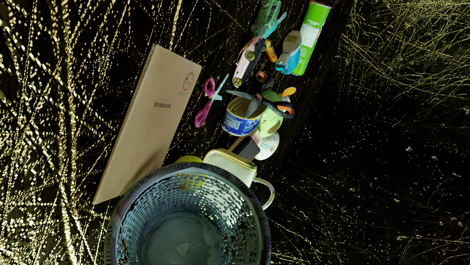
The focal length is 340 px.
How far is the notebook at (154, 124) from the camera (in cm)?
46.6
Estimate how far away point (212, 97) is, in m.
0.62
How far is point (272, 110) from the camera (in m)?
0.92
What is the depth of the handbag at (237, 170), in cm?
77.5
